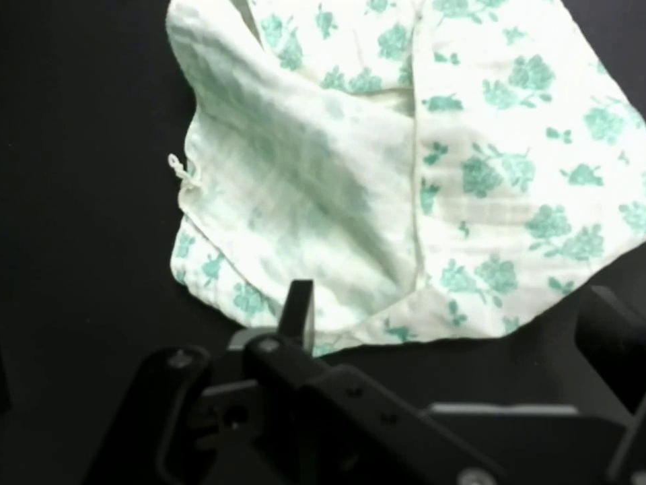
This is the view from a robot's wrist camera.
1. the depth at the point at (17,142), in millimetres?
239 millimetres.
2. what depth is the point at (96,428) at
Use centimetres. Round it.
21 centimetres.
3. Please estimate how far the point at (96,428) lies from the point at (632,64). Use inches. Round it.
11 inches.
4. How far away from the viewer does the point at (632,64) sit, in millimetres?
194 millimetres.
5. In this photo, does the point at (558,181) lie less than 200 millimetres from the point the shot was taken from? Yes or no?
Yes.
